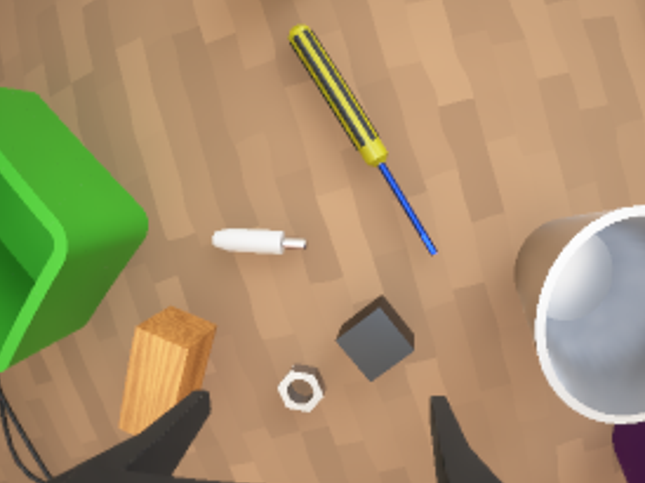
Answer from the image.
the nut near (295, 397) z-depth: 23.4 centimetres
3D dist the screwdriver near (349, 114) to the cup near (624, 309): 14.4 centimetres
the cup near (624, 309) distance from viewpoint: 18.7 centimetres
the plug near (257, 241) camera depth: 22.2 centimetres
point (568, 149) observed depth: 20.5 centimetres
